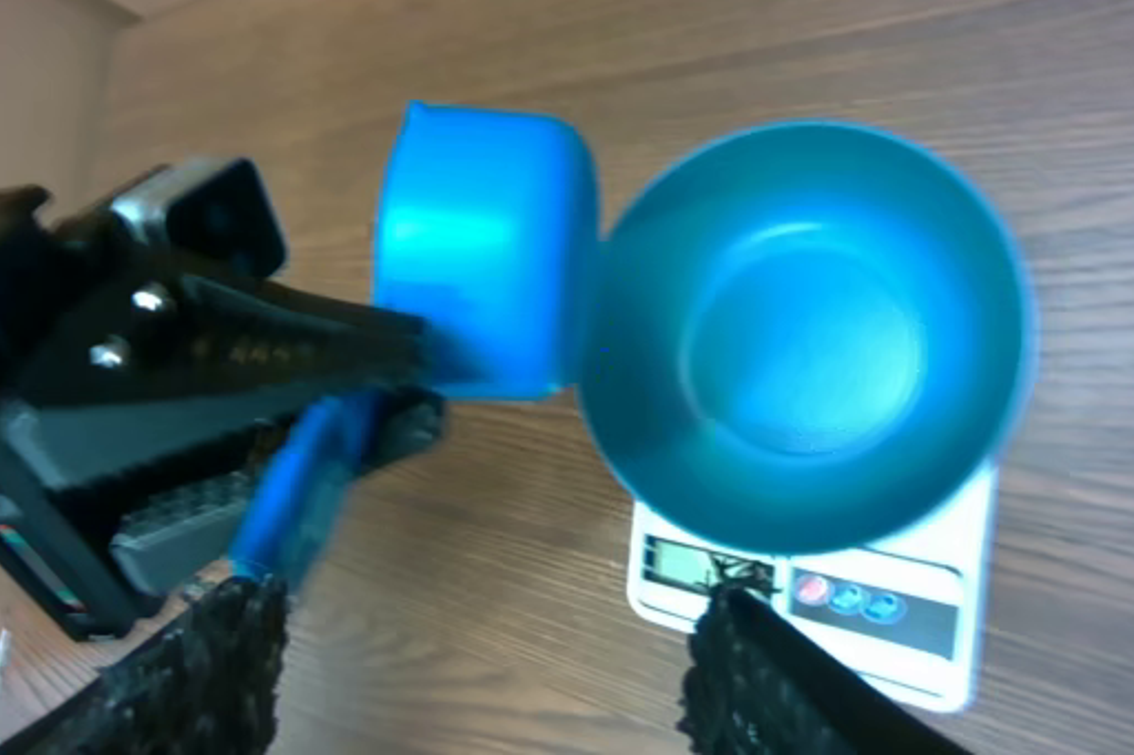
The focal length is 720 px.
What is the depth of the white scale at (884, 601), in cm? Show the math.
True size ~ 15.4 cm
Edges: (632, 553), (982, 590)
Size in the image = sqrt((982 - 632)**2 + (590 - 553)**2) = 352 px
Depth = focal length * true size / size in the image = 720 * 15.4 / 352 = 31.5 cm
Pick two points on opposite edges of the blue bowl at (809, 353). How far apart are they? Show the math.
True size ~ 16.3 cm
Edges: (776, 552), (847, 124)
Size in the image = sqrt((847 - 776)**2 + (552 - 124)**2) = 434 px
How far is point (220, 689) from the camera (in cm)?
7.2
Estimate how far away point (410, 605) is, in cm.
47.9
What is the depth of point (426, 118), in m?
0.191
